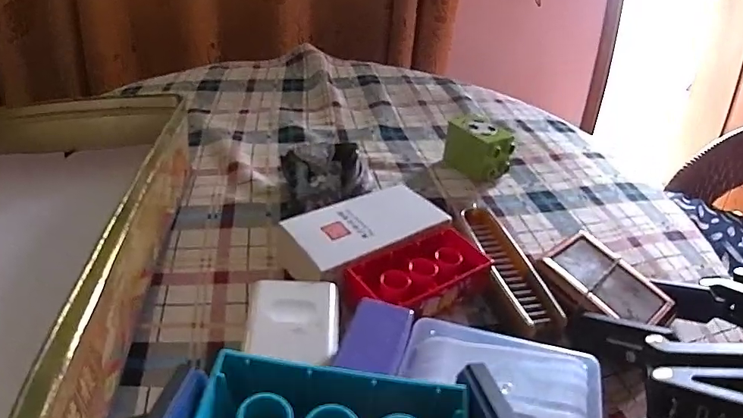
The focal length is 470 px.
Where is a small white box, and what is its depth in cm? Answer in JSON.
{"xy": [315, 243], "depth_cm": 20.9}
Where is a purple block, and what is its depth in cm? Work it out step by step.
Position in the image: (379, 331)
Edges: (346, 330), (405, 347)
Apparent size = √((405 − 346)² + (347 − 330)²) = 61 px
True size ≈ 2.0 cm
Depth = focal length × true size / apparent size = 470 × 2.0 / 61 = 15.4 cm
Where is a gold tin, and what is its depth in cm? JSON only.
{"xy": [63, 400], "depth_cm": 11.7}
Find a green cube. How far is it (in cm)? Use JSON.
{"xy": [480, 150], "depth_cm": 29.6}
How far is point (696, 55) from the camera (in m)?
1.091
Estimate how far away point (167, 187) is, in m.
0.245
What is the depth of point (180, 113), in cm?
26.0
